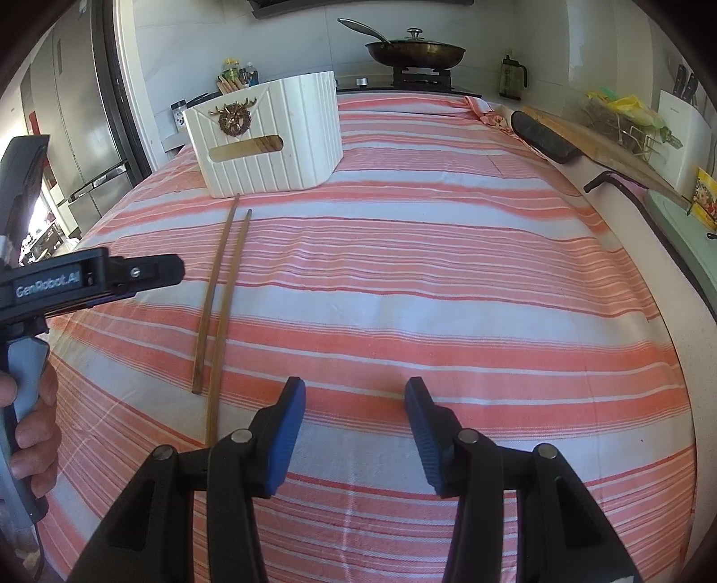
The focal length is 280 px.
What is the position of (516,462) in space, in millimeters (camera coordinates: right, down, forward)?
(50, 47, 65)

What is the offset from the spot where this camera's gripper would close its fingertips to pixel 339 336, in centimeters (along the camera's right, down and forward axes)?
(-0.9, -2.3, 1.9)

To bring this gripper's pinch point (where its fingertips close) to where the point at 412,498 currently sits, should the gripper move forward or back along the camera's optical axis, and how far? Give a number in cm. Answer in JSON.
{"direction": "back", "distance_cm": 3.8}

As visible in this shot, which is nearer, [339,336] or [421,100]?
[339,336]

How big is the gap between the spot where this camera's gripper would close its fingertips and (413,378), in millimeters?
30

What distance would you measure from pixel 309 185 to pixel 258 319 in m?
0.174

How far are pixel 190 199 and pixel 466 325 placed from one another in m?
0.364

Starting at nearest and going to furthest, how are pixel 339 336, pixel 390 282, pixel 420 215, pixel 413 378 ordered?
pixel 413 378
pixel 339 336
pixel 390 282
pixel 420 215

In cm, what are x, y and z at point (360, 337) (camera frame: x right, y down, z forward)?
(0.3, 1.4, 14.6)

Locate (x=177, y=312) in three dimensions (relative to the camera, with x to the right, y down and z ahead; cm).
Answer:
(-12.7, 0.2, 16.9)

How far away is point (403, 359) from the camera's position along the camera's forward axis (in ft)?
0.444

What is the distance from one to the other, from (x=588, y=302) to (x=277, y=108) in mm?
303

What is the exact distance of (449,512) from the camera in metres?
0.085

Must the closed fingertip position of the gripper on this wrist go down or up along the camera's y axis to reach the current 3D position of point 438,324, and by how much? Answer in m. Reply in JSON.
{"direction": "up", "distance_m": 0.029}

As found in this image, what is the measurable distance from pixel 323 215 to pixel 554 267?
195mm

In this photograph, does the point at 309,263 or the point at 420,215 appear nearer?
the point at 309,263

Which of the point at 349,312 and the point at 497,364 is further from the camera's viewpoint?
the point at 349,312

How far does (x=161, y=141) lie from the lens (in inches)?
24.74

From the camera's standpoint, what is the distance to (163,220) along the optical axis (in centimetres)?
27.7

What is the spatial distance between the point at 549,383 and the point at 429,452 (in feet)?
0.284

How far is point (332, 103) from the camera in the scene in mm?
250

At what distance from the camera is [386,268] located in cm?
17.8

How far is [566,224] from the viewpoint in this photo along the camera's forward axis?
0.191 meters

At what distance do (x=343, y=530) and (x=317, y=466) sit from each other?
0.031 metres

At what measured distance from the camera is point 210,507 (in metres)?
0.046

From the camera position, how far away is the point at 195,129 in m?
0.216

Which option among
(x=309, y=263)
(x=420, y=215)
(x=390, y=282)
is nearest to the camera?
(x=390, y=282)
